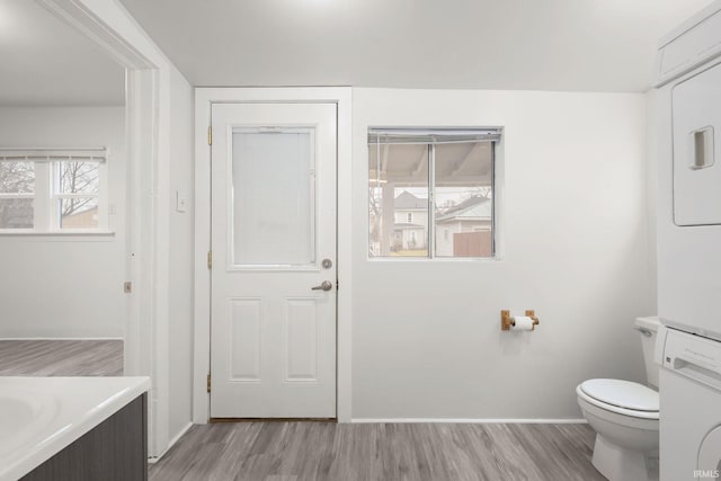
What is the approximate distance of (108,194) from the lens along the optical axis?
3.72 metres

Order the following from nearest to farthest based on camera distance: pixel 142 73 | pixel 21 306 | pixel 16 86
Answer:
1. pixel 142 73
2. pixel 16 86
3. pixel 21 306

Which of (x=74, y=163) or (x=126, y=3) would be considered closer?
(x=126, y=3)

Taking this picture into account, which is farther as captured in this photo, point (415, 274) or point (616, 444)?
point (415, 274)

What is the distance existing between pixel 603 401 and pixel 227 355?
6.93ft

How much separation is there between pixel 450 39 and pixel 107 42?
1597 millimetres

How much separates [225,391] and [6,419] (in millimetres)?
1743

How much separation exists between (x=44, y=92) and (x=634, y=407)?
4685mm

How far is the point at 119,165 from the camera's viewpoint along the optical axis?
12.1 feet

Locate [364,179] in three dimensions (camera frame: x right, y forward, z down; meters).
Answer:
(0.03, 2.36, -0.39)

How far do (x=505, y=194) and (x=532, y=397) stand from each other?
1.32 meters

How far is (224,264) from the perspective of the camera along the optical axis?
237cm

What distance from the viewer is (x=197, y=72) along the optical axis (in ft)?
7.13

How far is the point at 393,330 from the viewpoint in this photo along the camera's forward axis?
236 centimetres

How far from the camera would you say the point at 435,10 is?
5.26 ft

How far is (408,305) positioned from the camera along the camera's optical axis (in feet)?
7.76

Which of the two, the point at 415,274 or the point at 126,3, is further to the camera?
the point at 415,274

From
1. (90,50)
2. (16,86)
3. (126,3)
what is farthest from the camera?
(16,86)

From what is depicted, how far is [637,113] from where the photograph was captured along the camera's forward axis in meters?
2.38

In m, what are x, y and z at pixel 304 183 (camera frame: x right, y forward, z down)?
(-0.37, 2.42, -0.38)

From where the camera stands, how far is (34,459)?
56cm

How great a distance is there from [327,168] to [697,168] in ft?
5.90

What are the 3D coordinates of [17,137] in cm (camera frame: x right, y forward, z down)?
(-338, 360, -101)
